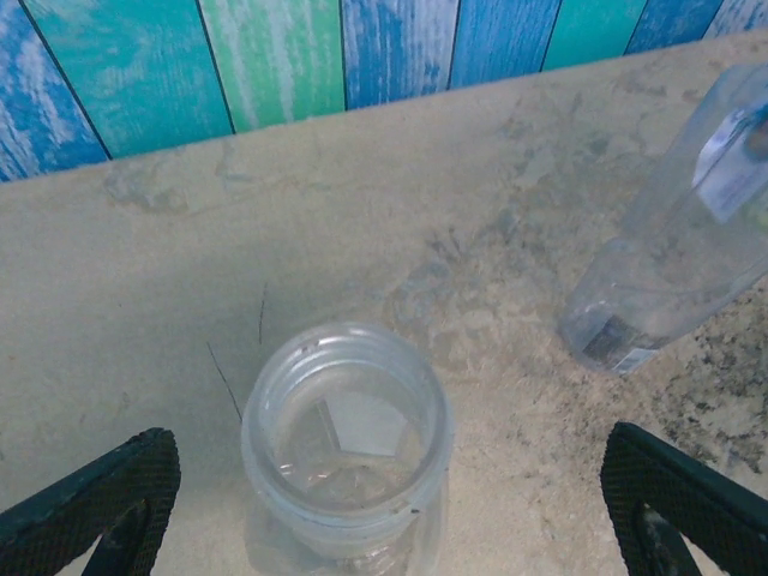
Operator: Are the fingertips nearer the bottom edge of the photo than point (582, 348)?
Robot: Yes.
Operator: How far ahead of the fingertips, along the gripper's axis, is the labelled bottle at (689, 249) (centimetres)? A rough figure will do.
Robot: 9 centimetres.
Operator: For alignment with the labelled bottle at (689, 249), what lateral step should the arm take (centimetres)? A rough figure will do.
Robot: 11 centimetres right.
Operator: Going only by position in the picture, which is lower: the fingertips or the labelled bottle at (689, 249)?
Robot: The fingertips.
